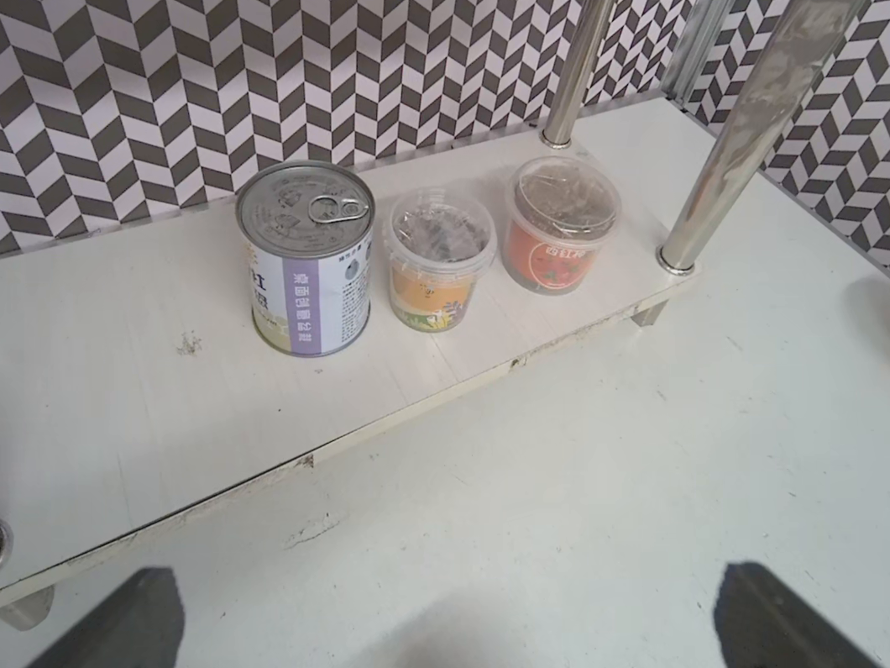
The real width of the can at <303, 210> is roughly 6.5 centimetres.
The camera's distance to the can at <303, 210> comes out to 30.8 centimetres.
